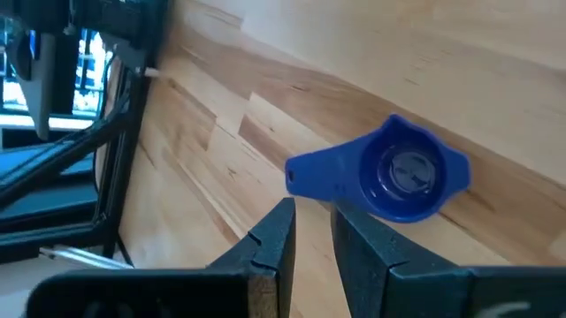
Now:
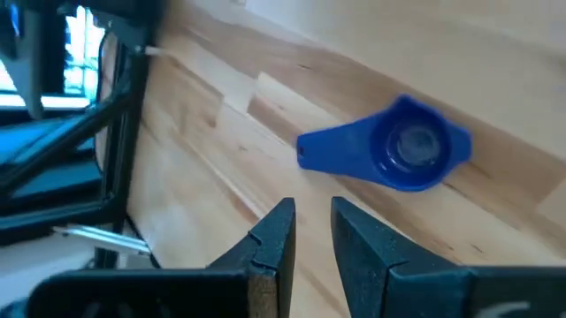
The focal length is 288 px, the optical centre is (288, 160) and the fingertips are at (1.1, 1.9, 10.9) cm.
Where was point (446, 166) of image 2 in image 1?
[442, 194]
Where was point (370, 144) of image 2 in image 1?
[359, 168]
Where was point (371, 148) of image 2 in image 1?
[361, 173]
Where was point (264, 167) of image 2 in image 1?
[253, 192]
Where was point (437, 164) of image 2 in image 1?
[432, 193]
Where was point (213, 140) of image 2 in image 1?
[205, 163]
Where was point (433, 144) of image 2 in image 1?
[428, 170]
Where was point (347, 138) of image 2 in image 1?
[336, 161]
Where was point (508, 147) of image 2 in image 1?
[512, 175]
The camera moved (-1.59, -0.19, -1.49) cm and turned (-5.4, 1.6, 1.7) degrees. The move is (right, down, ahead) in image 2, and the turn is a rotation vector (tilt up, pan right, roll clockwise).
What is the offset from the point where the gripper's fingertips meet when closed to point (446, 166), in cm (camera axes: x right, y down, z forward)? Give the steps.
Match in image 1: (442, 194)
Lens distortion: small
With the camera's turn undone = (442, 194) rotated by (5.4, -1.6, -1.7) degrees = (431, 162)
Shift in x = 431 − 446 = -15 px
Pixels from centre = 431 − 288 = 143 px
Depth = (focal length × move right − pixels from centre × move ahead) / shift = (288 × (-1.59) − 143 × (-1.49)) / (-15) = (-457.92 − (-213.07)) / (-15) = -244.85 / (-15) = 16.3 cm
Right of the camera ≈ 9.1 cm
Down from the camera ≈ 0.3 cm
Offset = (right, down, depth) − fingertips = (9.1, 0.3, 16.3) − (1.1, 1.9, 10.9) = (8.0, -1.6, 5.4) cm
Would closing now pinch that exact spot? no
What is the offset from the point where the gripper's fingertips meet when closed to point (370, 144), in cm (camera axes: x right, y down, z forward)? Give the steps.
Match in image 1: (359, 168)
Lens distortion: small
With the camera's turn undone = (359, 168) rotated by (5.4, -1.6, -1.7) degrees = (350, 139)
Shift in x = 350 − 370 = -20 px
Pixels from centre = 350 − 288 = 62 px
Depth = (focal length × move right − pixels from centre × move ahead) / shift = (288 × (-1.59) − 62 × (-1.49)) / (-20) = (-457.92 − (-92.38)) / (-20) = -365.54 / (-20) = 18.3 cm
Right of the camera = (x − centre x) × depth / focal length = (370 − 288) × 18.3 / 288 = 5.2 cm
Down from the camera = (y − centre y) × depth / focal length = (144 − 160) × 18.3 / 288 = -1.0 cm
Offset = (right, down, depth) − fingertips = (5.2, -1.0, 18.3) − (1.1, 1.9, 10.9) = (4.1, -2.9, 7.4) cm
Would closing now pinch that exact spot? no
